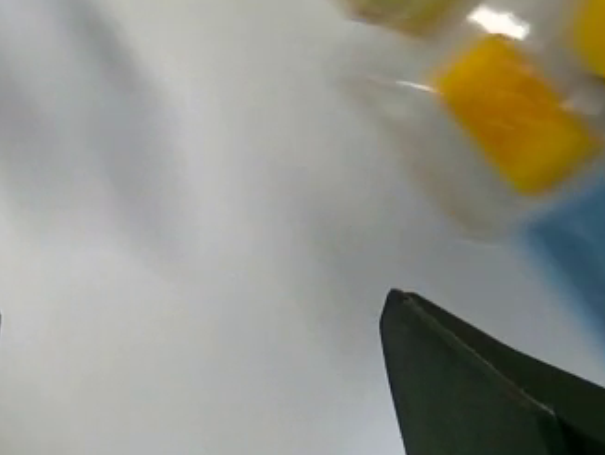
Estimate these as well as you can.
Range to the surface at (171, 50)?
34.6 centimetres
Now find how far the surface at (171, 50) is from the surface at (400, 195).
13.2 centimetres
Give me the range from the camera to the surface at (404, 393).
14.0 centimetres
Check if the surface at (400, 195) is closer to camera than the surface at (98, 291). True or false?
true
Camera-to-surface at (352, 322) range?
31.7 centimetres
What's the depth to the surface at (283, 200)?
32.7 centimetres
